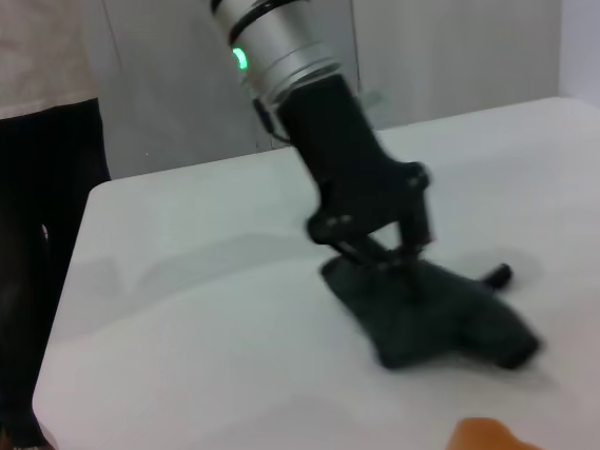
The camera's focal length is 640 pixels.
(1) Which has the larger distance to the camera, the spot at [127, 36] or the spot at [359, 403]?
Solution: spot at [127, 36]
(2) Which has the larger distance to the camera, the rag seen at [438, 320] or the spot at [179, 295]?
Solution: spot at [179, 295]
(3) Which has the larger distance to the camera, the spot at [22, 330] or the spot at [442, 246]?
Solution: spot at [22, 330]
